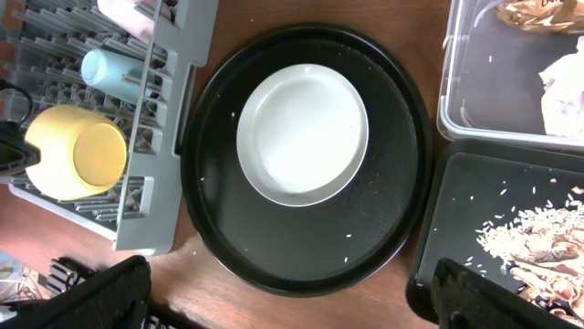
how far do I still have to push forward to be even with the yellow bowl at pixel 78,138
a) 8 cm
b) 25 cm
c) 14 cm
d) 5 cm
b)

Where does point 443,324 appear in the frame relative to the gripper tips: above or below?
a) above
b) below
b)

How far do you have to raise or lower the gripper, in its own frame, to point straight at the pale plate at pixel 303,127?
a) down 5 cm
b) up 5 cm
a)

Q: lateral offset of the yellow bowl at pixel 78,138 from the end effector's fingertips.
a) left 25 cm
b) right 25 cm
a)

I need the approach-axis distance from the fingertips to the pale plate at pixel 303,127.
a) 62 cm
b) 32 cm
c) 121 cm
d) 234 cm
b)

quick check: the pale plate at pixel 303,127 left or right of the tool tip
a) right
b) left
a)

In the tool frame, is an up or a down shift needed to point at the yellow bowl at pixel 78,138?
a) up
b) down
b)

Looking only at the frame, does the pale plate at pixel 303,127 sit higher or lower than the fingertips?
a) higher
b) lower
a)

